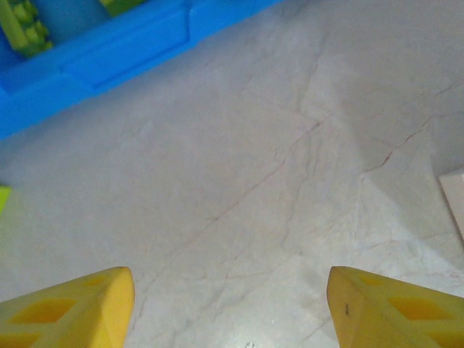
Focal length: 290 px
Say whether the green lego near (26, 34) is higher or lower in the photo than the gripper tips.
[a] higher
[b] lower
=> a
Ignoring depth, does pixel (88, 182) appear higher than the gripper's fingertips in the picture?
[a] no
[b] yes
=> b
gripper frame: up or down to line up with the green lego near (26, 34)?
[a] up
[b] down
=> a
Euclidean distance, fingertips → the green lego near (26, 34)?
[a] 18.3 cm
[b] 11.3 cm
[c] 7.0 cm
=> a
